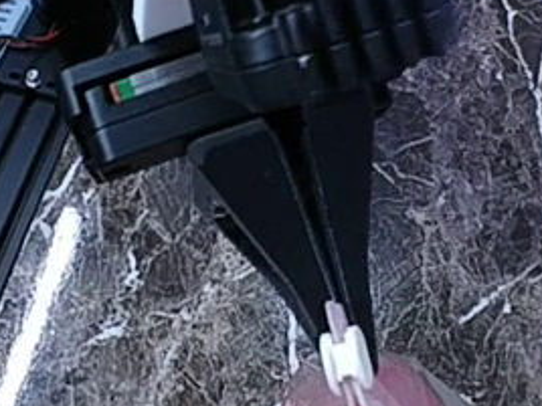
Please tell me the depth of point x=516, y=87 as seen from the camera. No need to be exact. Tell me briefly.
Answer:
The camera sees point x=516, y=87 at a depth of 60 centimetres.
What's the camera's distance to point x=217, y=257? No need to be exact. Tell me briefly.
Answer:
The distance between the lens and point x=217, y=257 is 49 centimetres.
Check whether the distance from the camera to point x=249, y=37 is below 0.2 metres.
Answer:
Yes
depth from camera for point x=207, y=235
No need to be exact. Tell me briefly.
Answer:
Point x=207, y=235 appears at a camera distance of 50 centimetres.
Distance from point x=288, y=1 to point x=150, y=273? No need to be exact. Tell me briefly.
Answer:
The distance of point x=150, y=273 from point x=288, y=1 is about 41 centimetres.
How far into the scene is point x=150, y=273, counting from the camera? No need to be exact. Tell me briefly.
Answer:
The distance from the camera to point x=150, y=273 is 48 centimetres.
